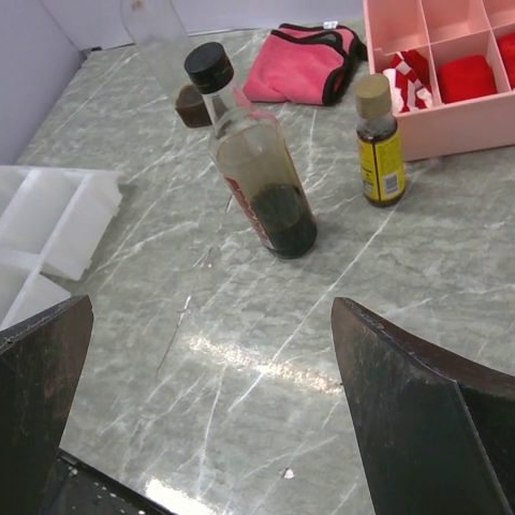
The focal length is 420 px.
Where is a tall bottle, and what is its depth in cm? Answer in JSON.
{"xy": [250, 152], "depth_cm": 34.6}
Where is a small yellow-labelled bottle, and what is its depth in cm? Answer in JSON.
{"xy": [383, 176], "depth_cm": 42.2}
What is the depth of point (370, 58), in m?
0.47
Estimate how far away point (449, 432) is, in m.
0.07
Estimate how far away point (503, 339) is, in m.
0.36
